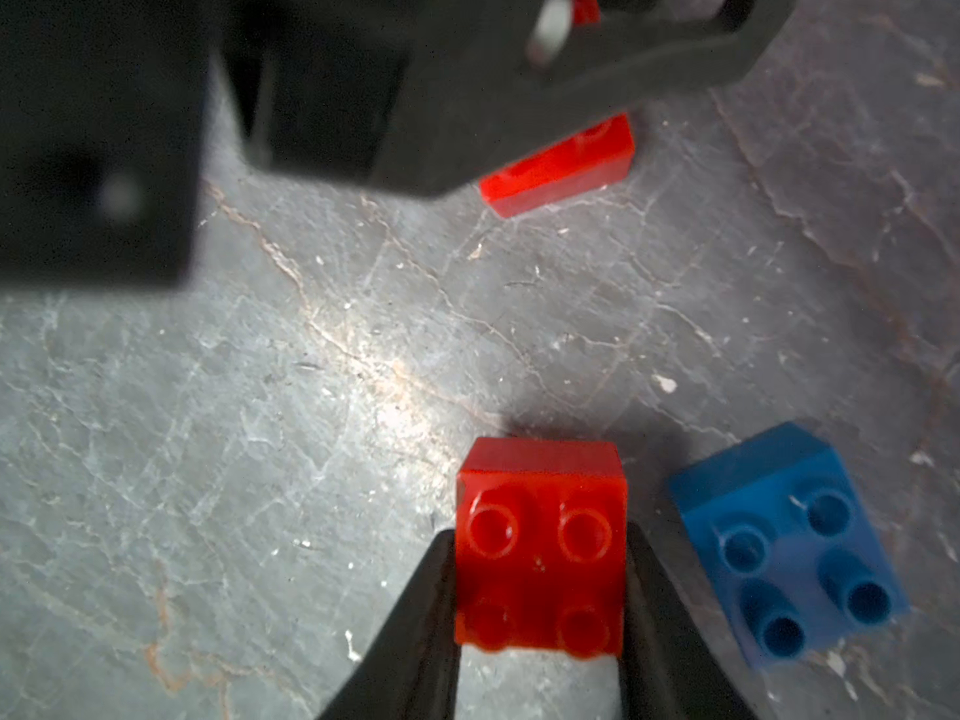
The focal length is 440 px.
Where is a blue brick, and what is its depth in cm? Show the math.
Position in the image: (784, 540)
Edge pixels: (708, 580), (863, 509)
Size in the image = √((863 − 708)² + (580 − 509)²) = 170 px
Actual size ≈ 3.1 cm
Depth = focal length × actual size / size in the image = 440 × 3.1 / 170 = 8.0 cm
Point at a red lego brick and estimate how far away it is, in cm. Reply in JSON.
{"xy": [544, 477], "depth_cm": 8.4}
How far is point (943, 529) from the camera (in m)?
0.099
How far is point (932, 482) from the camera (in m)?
0.099
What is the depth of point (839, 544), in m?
0.084
